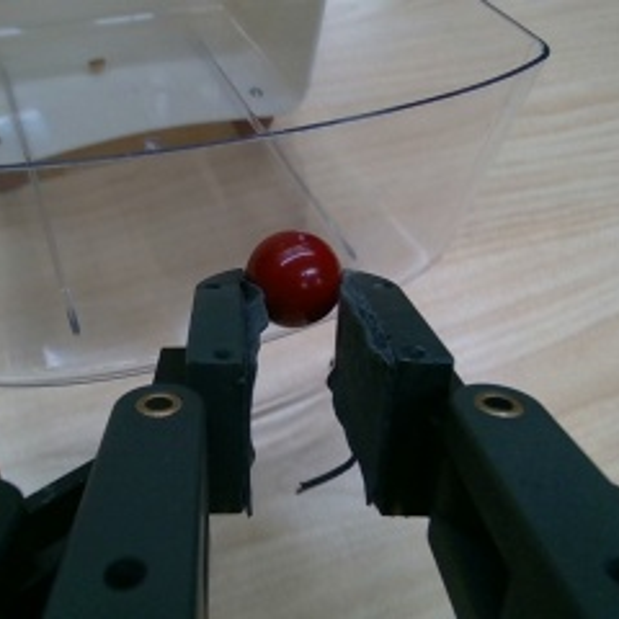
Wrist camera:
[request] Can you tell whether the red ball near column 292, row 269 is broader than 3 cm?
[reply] no
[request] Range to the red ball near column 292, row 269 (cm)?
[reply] 10.6
